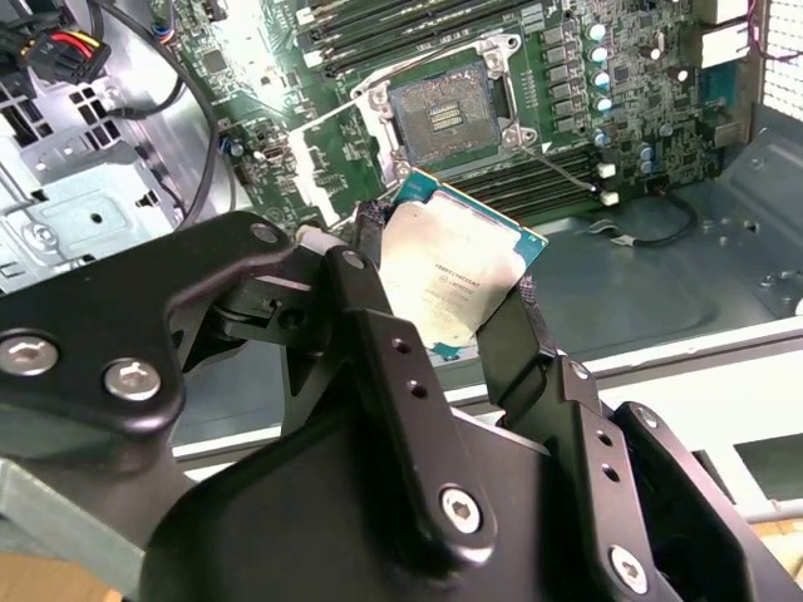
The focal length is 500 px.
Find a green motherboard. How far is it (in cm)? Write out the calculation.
Position in the image: (339, 94)
Endpoints: (218, 115), (704, 115)
Apparent size = 704 − 218 = 486 px
Physical size ≈ 29.9 cm
Depth = focal length × physical size / apparent size = 500 × 29.9 / 486 = 30.8 cm
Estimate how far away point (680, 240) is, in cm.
28.7
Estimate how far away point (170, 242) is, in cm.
9.0
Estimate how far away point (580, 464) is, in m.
0.086
